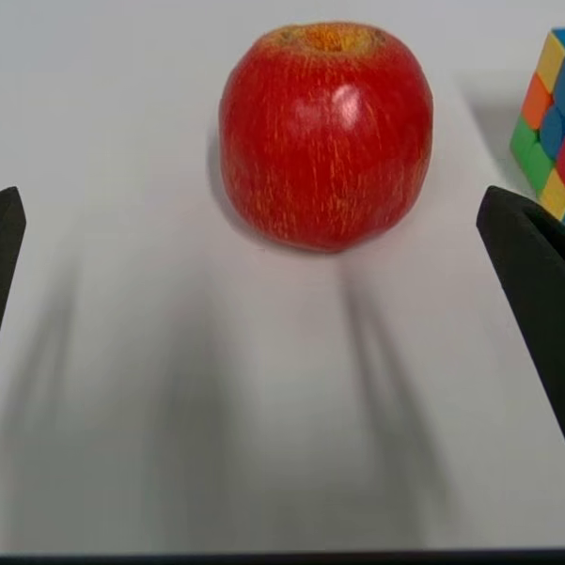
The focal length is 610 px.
**Question:** For a two-finger grasp, how wide is the apple near (323, 112)?
**Answer:** 7.2 centimeters

**Question:** depth from camera for the apple near (323, 112)
**Answer:** 18.9 centimeters

